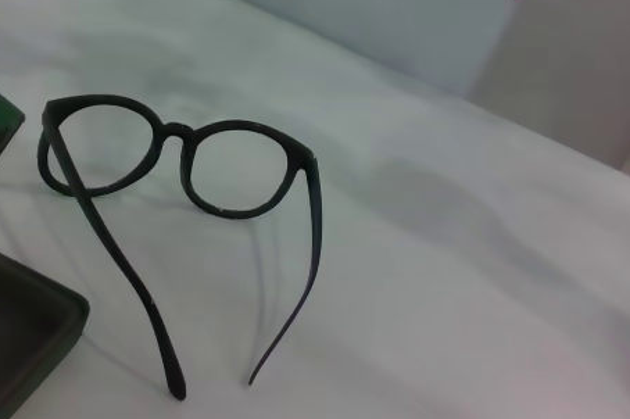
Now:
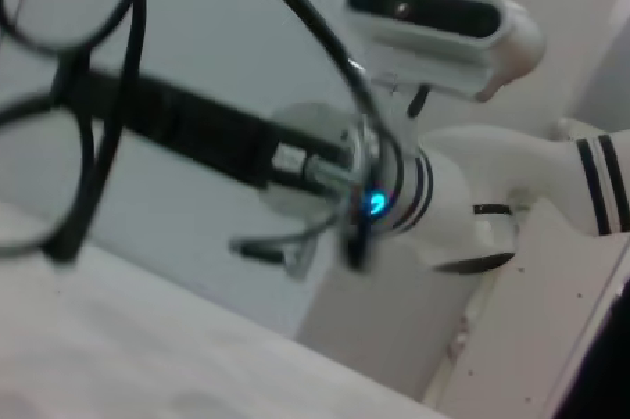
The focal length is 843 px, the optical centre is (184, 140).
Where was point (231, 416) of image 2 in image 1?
[392, 144]
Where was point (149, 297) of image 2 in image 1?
[321, 56]
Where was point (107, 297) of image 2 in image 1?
[282, 52]
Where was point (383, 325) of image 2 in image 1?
[571, 113]
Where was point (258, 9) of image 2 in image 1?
out of view
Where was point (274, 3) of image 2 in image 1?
out of view
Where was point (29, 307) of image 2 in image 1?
[213, 53]
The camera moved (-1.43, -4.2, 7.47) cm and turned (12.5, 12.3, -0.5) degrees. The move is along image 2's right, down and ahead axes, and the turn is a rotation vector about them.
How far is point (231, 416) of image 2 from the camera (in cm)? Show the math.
Match in image 1: (392, 144)
Lens distortion: small
Without the rotation = (392, 144) rotated by (-12.5, -12.3, 0.5) degrees = (208, 330)
Parallax in y = 330 - 416 = -86 px
Pixels from centre = 330 - 140 = 190 px
Depth = (focal length × move down - pixels from centre × move ahead) / parallax = (843 × (-4.2) - 190 × 7.47) / (-86) = (-3540.6 - 1419.3) / (-86) = -4959.9 / (-86) = 57.7 cm
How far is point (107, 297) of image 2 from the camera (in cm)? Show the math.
Match in image 1: (282, 52)
Lens distortion: small
Without the rotation = (282, 52) rotated by (-12.5, -12.3, 0.5) degrees = (100, 237)
Parallax in y = 237 - 297 = -60 px
Pixels from centre = 237 - 140 = 97 px
Depth = (focal length × move down - pixels from centre × move ahead) / parallax = (843 × (-4.2) - 97 × 7.47) / (-60) = (-3540.6 - 724.59) / (-60) = -4265.19 / (-60) = 71.1 cm
